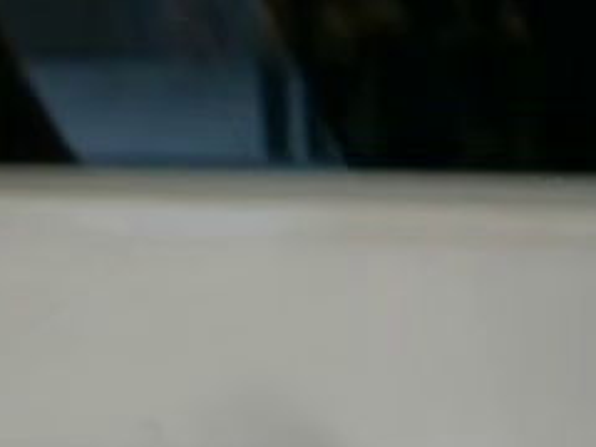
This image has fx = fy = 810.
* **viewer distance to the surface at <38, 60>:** 22.9 in
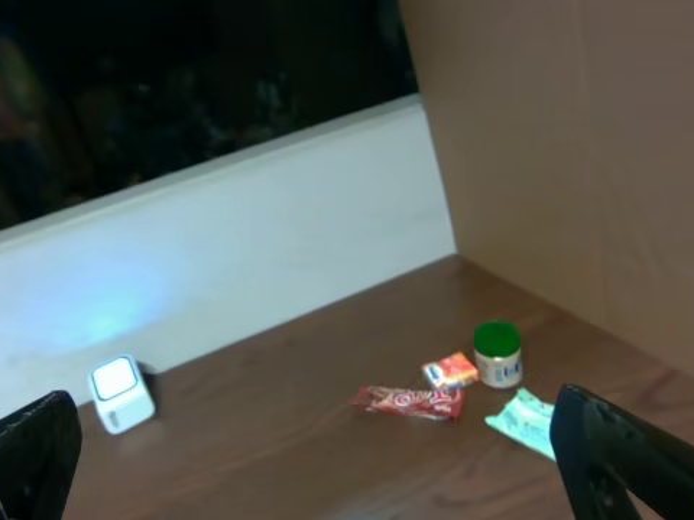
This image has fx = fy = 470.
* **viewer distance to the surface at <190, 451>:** 29.6 in
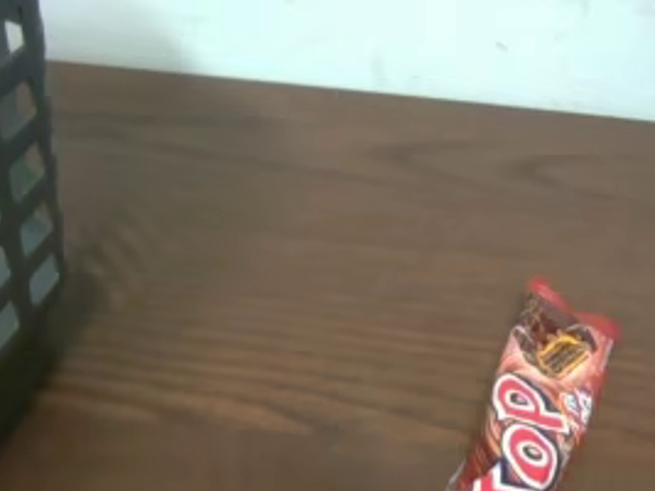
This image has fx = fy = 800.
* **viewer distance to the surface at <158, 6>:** 24.6 in
